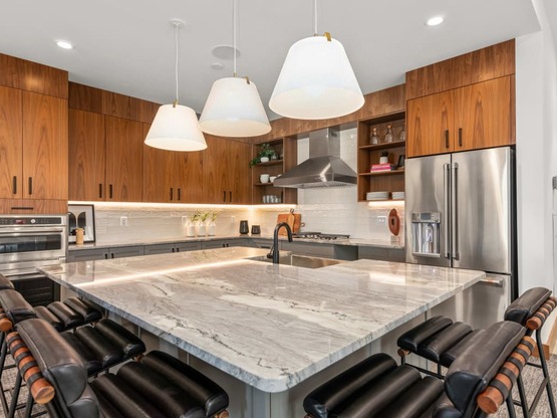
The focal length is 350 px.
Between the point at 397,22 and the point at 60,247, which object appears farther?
the point at 60,247

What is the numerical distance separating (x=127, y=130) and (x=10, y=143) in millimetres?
1358

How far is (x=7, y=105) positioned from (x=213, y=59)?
1.98m

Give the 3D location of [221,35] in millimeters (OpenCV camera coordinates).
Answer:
(-479, -1445, 2889)

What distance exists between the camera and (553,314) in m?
3.45

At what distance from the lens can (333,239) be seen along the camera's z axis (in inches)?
173

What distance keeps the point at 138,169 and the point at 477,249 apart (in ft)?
12.8

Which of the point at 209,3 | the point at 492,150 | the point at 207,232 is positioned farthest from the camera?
the point at 207,232

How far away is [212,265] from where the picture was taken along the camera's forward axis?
2.18m

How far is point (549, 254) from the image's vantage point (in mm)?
3115

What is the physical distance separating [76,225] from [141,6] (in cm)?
268

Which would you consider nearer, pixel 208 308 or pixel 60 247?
pixel 208 308

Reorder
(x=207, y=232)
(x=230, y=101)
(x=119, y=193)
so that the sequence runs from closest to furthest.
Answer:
1. (x=230, y=101)
2. (x=119, y=193)
3. (x=207, y=232)

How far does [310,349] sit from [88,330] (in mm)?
1236

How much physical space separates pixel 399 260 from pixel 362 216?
1.03m

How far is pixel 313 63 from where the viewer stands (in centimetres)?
143

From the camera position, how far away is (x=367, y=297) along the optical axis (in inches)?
55.3

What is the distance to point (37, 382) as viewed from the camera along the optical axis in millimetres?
762

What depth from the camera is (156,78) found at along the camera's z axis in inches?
149

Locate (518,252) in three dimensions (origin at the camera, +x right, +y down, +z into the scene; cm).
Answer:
(203, 37, 300)

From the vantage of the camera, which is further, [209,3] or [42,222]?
[42,222]

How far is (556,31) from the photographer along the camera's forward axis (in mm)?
3378

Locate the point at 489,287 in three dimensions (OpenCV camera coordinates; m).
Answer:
(1.83, 0.68, 3.07)
